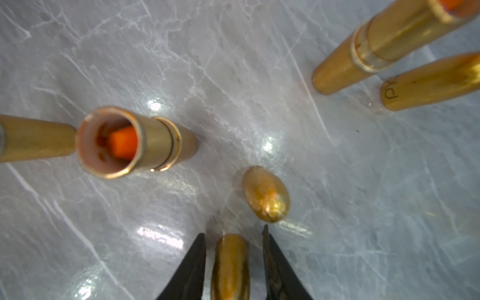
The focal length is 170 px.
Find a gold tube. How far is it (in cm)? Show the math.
Location: (37, 138)
Endpoints: (37, 120), (37, 158)
Size in the image = 158 - 120 = 38 px
Real size ≈ 1.7 cm
Distance = focal length × real size / size in the image = 170 × 1.7 / 38 = 7.6 cm
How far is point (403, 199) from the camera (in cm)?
10.2
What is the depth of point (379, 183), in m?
0.101
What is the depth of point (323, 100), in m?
0.100
